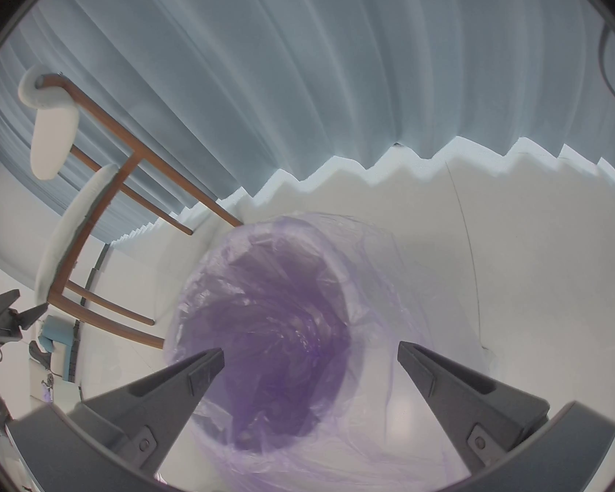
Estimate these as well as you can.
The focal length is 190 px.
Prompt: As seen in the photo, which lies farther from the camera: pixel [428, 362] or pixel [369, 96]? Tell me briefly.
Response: Pixel [369, 96].

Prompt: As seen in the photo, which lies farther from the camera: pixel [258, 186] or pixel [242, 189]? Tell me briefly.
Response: Pixel [242, 189].

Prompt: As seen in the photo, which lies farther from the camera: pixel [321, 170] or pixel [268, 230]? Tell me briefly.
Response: Pixel [321, 170].

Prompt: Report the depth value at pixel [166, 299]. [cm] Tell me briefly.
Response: Estimated at 65.1 centimeters.

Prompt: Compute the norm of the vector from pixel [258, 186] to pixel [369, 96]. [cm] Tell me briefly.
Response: Just about 43.2 centimeters.

